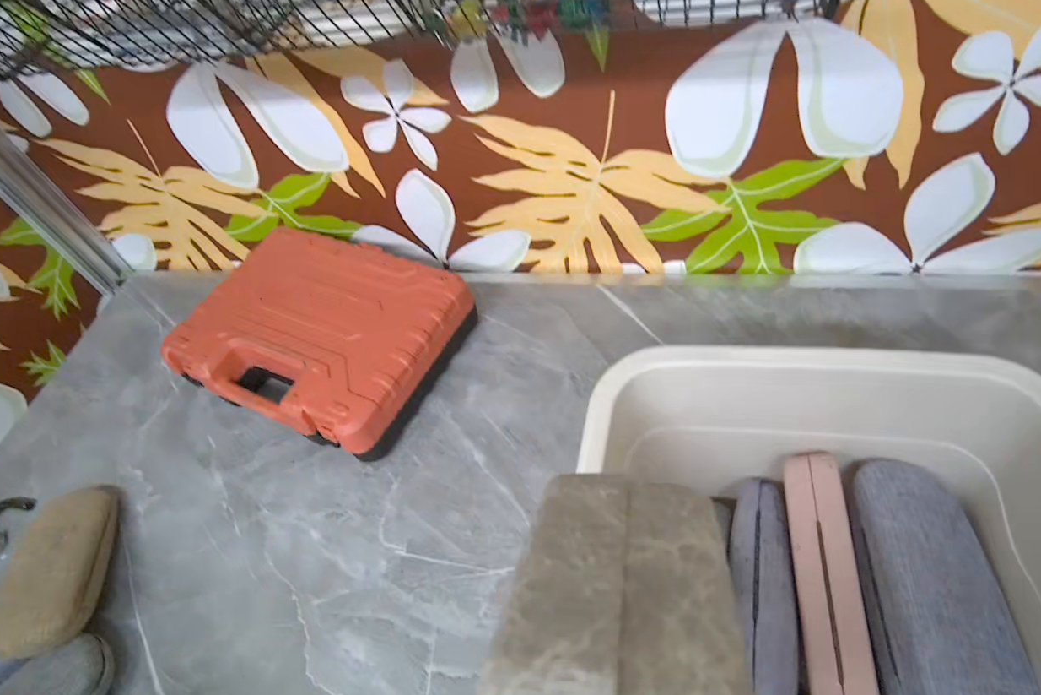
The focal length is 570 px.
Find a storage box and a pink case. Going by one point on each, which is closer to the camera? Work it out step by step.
Storage box: pixel (698, 415), depth ≈ 33.3 cm
Pink case: pixel (844, 693), depth ≈ 26.3 cm
Comparison: 26.3 < 33.3
Closer to the camera: pink case
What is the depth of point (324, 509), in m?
0.502
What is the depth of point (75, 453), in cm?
58.2
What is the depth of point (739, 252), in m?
0.585
